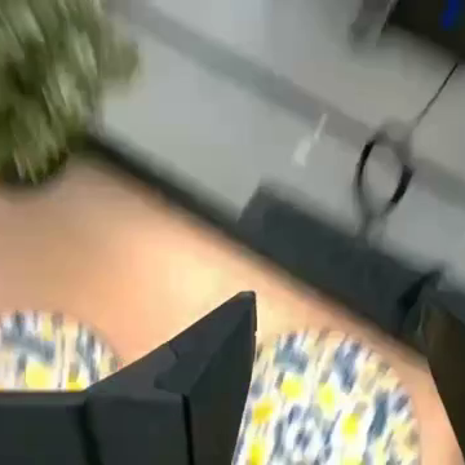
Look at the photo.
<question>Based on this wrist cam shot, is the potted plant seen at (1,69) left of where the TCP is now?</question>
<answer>yes</answer>
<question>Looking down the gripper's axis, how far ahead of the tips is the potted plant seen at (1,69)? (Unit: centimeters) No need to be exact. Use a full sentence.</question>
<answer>Counting only the direction the gripper points, the potted plant seen at (1,69) is ahead of the jaw tips by 13cm.</answer>
